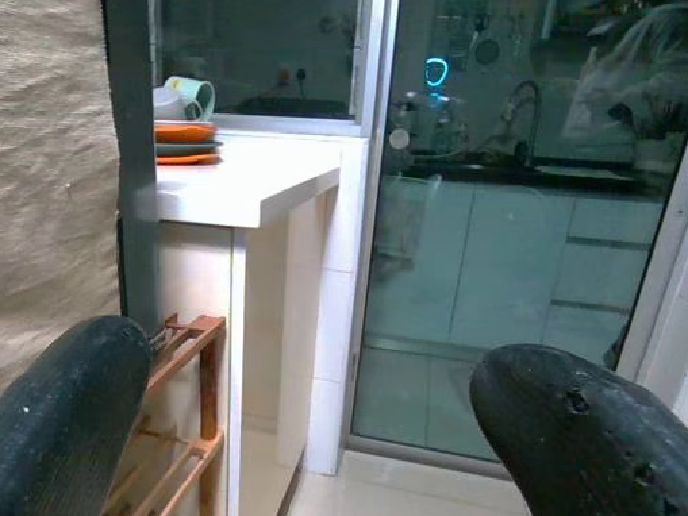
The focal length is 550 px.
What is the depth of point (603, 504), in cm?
6.9
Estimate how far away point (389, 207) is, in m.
1.20
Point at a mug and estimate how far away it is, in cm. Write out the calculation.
Position in the image: (196, 93)
Edge pixels: (186, 111), (192, 78)
Apparent span = √((192 - 186)² + (111 - 78)²) = 34 px
True span ≈ 5.7 cm
Distance = focal length × true span / apparent span = 550 × 5.7 / 34 = 92.2 cm
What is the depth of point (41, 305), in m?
0.38
